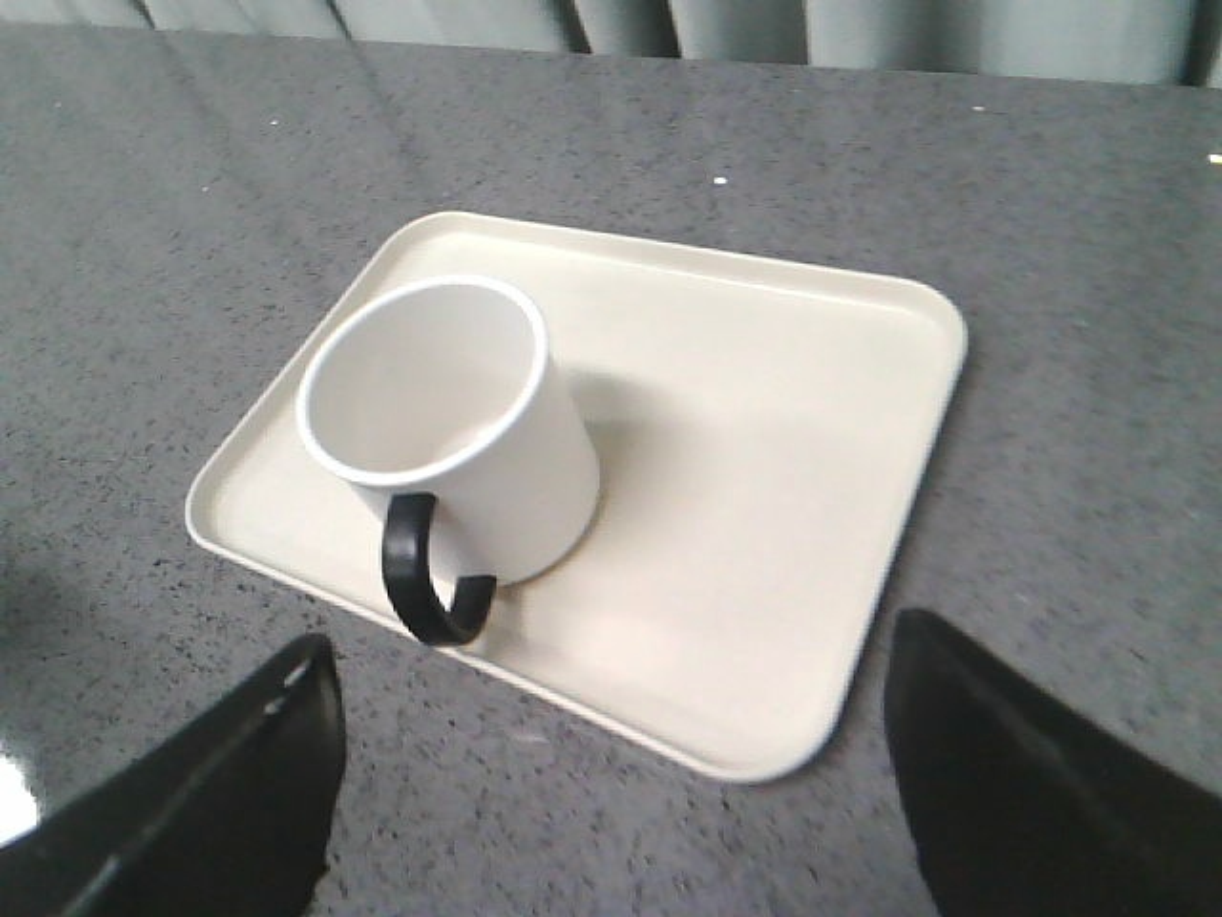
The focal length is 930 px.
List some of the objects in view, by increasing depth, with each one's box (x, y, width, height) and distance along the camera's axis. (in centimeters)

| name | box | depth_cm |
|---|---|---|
| cream rectangular tray | [185, 212, 781, 569] | 38.0 |
| white mug | [296, 275, 304, 369] | 38.6 |

